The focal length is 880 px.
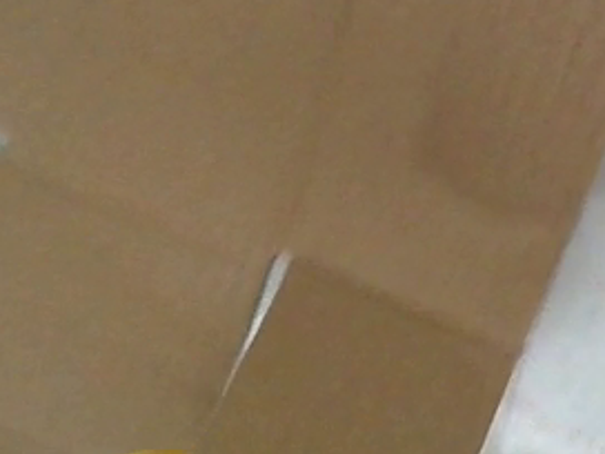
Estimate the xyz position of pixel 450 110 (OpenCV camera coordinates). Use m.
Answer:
(0.026, -0.021, 0.152)

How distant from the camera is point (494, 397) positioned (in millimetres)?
156

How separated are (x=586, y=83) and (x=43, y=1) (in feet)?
0.327

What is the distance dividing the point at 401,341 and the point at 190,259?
4.3cm

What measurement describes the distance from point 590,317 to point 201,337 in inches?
2.91

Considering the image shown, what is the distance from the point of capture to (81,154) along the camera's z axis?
0.563 feet

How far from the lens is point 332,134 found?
0.159m

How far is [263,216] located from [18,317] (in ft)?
0.180

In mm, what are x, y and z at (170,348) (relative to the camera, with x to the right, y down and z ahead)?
(-25, 23, 176)

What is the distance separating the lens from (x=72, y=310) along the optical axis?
18.0cm

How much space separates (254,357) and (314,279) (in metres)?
0.018

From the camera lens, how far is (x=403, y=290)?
0.534 feet

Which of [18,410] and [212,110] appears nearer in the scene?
[212,110]

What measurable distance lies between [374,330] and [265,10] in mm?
61

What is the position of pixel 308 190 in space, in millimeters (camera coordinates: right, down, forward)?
(1, -7, 162)

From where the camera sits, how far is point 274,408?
16.1cm

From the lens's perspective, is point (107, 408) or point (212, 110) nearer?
point (212, 110)

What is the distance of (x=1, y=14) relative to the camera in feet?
0.554

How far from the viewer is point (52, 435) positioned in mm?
188

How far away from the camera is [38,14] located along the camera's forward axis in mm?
167
